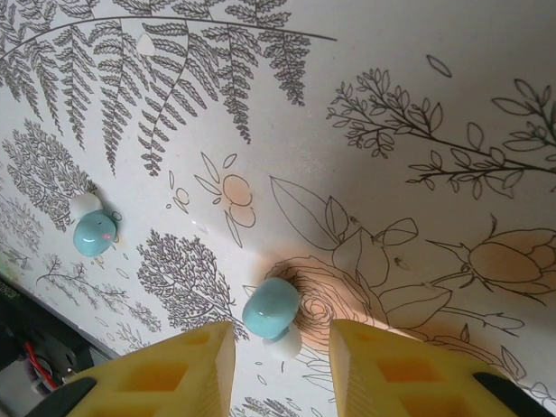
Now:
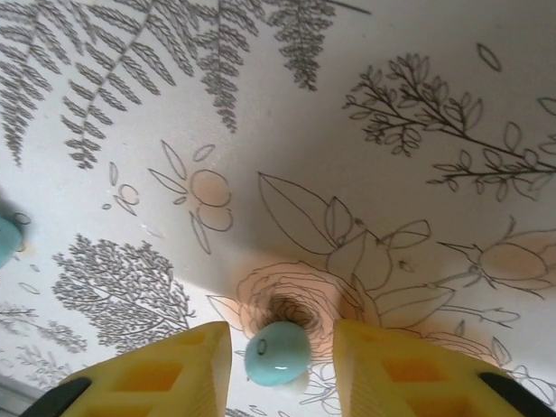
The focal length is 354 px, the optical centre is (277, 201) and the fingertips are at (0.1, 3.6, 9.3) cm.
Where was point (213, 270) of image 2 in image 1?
[245, 262]
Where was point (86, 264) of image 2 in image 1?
[157, 254]
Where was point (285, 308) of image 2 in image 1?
[304, 301]
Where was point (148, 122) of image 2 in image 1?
[191, 138]
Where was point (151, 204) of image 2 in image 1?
[197, 204]
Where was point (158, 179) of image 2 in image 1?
[201, 183]
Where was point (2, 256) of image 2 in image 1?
[102, 244]
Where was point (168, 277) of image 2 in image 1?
[213, 267]
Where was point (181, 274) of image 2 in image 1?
[223, 265]
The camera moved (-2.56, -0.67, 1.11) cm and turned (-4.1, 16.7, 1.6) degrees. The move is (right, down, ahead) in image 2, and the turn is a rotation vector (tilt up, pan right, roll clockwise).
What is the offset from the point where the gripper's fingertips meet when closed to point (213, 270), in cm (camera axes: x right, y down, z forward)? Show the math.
In image 1: (245, 262)
Lens distortion: small
With the camera's turn undone = (245, 262) rotated by (4.1, -16.7, -1.6) degrees = (137, 242)
Parallax in x = 137 - 213 = -76 px
Pixels from centre = 137 - 277 = -140 px
Depth = (focal length × move right - pixels from centre × move ahead) / parallax = (354 × (-2.56) - (-140) × 1.11) / (-76) = (-906.24 - (-155.4)) / (-76) = -750.84 / (-76) = 9.9 cm
Right of the camera = (x - centre x) × depth / focal length = (213 - 277) × 9.9 / 354 = -1.8 cm
Down from the camera = (y - centre y) × depth / focal length = (270 - 201) × 9.9 / 354 = 1.9 cm
Offset = (right, down, depth) - fingertips = (-1.8, 1.9, 9.9) - (0.1, 3.6, 9.3) = (-1.9, -1.7, 0.6) cm
Would the fingertips close on that exact spot? maybe
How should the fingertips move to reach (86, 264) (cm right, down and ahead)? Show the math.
In image 1: (157, 254)
Lens distortion: small
With the camera's turn undone = (157, 254) rotated by (4.1, -16.7, -1.6) degrees = (29, 240)
Parallax in x = 29 - 86 = -57 px
Pixels from centre = 29 - 277 = -248 px
Depth = (focal length × move right - pixels from centre × move ahead) / parallax = (354 × (-2.56) - (-248) × 1.11) / (-57) = (-906.24 - (-275.28)) / (-57) = -630.96 / (-57) = 11.1 cm
Right of the camera = (x - centre x) × depth / focal length = (86 - 277) × 11.1 / 354 = -6.0 cm
Down from the camera = (y - centre y) × depth / focal length = (264 - 201) × 11.1 / 354 = 2.0 cm
Offset = (right, down, depth) - fingertips = (-6.0, 2.0, 11.1) - (0.1, 3.6, 9.3) = (-6.1, -1.6, 1.8) cm
Would the fingertips close on that exact spot? no
